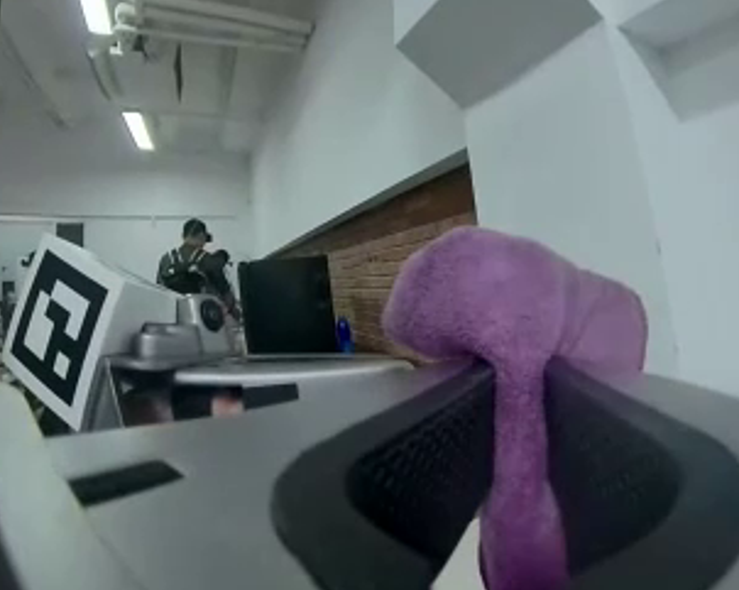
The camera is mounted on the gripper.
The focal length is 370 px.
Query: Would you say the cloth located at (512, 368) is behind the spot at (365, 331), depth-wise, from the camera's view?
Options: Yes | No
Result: No
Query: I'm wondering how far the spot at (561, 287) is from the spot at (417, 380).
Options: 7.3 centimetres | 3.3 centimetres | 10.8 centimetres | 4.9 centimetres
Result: 4.9 centimetres
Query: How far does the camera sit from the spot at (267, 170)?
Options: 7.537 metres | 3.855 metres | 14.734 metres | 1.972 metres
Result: 3.855 metres
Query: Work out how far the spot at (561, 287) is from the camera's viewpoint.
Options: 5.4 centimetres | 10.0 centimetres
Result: 10.0 centimetres
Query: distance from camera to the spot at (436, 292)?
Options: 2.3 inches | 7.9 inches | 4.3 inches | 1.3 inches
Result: 4.3 inches
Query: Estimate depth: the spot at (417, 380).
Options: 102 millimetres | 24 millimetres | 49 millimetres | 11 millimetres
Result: 102 millimetres
